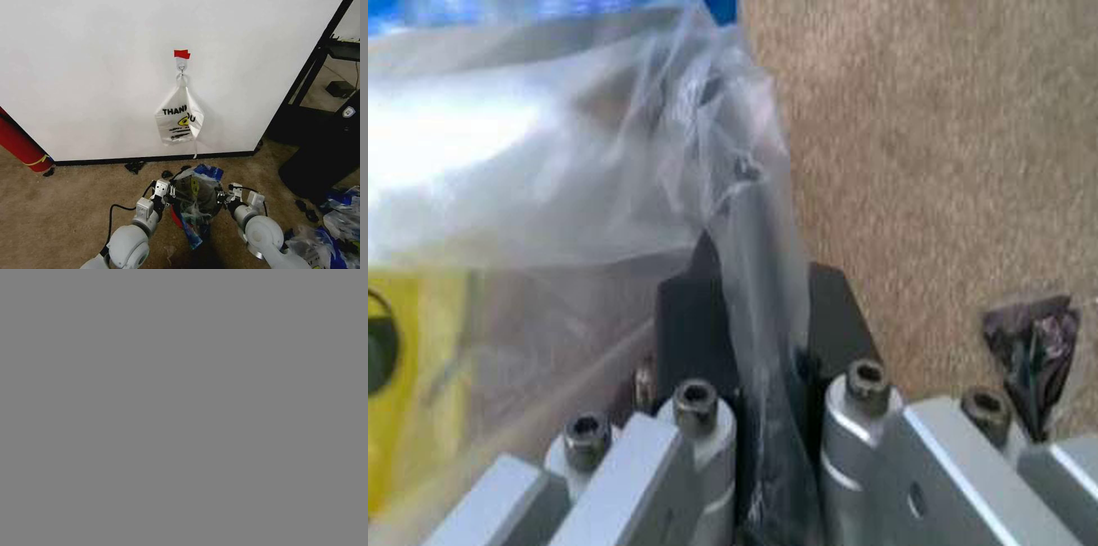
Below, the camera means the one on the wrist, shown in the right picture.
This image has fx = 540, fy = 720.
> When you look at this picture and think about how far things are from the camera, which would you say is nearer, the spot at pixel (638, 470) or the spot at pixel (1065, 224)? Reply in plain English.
Of the two, the spot at pixel (638, 470) and the spot at pixel (1065, 224), the one nearest the camera is the spot at pixel (638, 470).
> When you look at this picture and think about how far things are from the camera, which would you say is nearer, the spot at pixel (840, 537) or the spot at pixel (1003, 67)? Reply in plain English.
Of the two, the spot at pixel (840, 537) and the spot at pixel (1003, 67), the one nearest the camera is the spot at pixel (840, 537).
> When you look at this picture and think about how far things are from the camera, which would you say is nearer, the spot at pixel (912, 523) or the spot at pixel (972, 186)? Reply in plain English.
Of the two, the spot at pixel (912, 523) and the spot at pixel (972, 186), the one nearest the camera is the spot at pixel (912, 523).
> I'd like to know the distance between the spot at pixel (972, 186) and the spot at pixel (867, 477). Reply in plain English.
Measured point to point, the spot at pixel (972, 186) and the spot at pixel (867, 477) are 28.8 cm apart.
